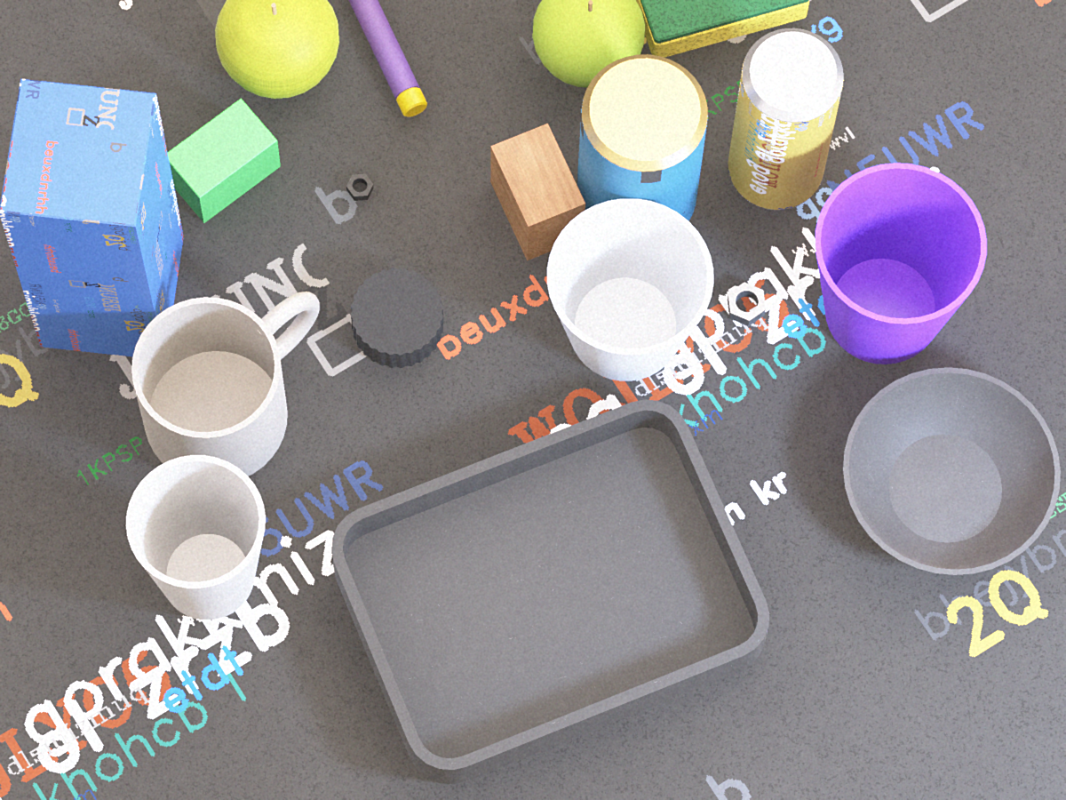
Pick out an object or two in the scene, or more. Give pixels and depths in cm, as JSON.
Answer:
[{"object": "mug", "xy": [218, 379], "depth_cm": 219.7}, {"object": "block", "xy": [223, 160], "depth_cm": 220.1}]

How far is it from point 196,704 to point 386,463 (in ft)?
0.545

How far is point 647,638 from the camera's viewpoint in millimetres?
2155

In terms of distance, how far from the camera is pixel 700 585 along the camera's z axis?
2165 millimetres

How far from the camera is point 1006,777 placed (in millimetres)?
2136

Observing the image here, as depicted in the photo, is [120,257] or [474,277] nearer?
[120,257]

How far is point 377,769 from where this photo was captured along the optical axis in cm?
213.4

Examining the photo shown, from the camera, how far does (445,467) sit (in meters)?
2.187

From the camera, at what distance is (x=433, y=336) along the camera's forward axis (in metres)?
2.188

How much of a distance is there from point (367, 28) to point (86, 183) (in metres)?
0.286

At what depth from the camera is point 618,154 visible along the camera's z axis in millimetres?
2115

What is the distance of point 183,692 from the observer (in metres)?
2.145

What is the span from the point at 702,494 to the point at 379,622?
0.604 feet

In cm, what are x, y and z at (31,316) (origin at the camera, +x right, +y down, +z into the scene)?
(-26.6, -4.5, 215.9)

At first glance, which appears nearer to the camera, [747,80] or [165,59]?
[747,80]

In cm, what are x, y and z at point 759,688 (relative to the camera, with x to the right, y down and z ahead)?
(12.0, 15.2, 215.0)

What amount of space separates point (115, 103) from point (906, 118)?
0.471m
